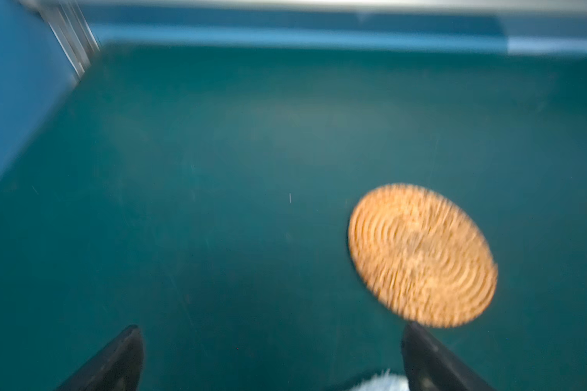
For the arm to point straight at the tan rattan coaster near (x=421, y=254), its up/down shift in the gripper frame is 41mm down.
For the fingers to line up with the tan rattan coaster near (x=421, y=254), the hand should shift 113mm to the right.
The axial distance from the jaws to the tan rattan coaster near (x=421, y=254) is 87mm.
